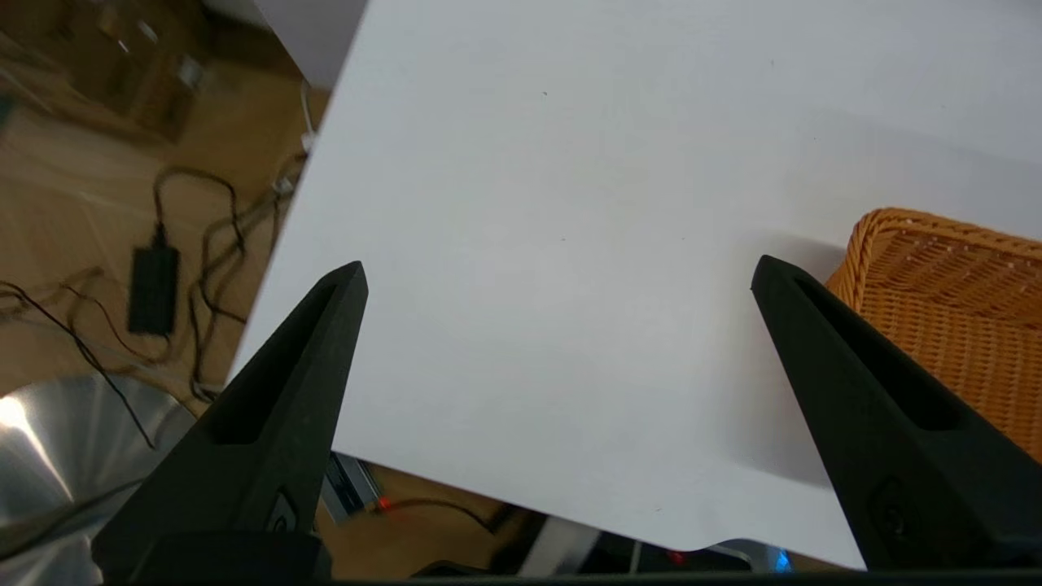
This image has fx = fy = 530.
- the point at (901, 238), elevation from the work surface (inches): 3
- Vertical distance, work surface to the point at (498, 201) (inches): 0
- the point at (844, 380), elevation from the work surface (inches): 14
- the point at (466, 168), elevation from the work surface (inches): 0
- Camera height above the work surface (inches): 17
